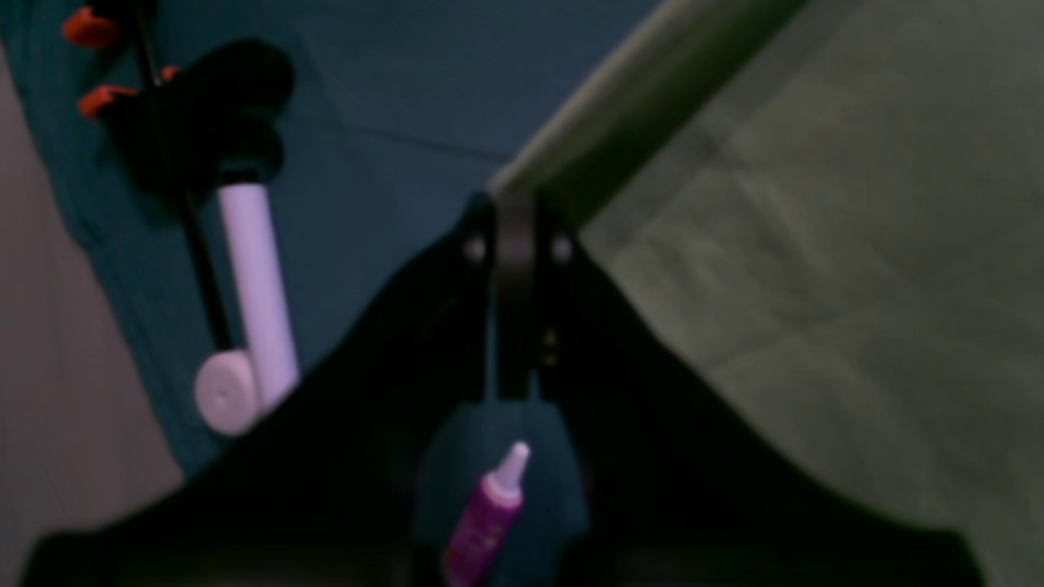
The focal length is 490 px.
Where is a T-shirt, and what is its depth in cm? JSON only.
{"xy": [827, 208], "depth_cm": 12.0}
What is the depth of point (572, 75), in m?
0.14
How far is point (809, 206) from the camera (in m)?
0.12
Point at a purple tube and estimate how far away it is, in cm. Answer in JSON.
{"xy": [488, 514], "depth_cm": 15.0}
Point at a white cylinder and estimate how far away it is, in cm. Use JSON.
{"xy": [254, 290], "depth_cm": 18.2}
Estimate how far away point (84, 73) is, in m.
0.25
